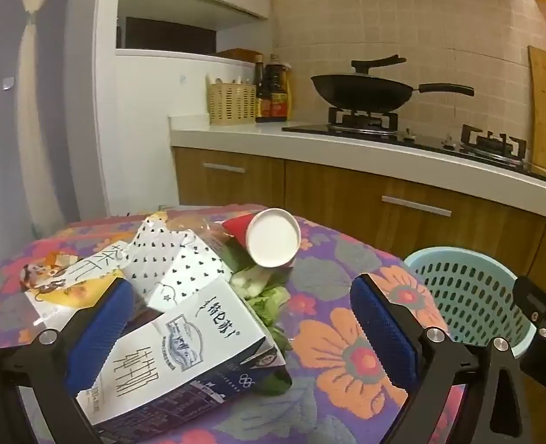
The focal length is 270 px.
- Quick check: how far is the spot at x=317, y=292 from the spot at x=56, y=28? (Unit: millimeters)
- 1096 millimetres
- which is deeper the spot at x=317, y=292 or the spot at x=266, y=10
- The spot at x=266, y=10
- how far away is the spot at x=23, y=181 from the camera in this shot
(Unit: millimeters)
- 607 millimetres
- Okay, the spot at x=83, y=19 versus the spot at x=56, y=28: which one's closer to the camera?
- The spot at x=83, y=19
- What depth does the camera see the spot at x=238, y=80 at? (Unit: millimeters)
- 882 millimetres
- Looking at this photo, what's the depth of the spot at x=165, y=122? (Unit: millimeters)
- 726 millimetres
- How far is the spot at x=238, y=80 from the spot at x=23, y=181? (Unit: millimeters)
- 859 millimetres
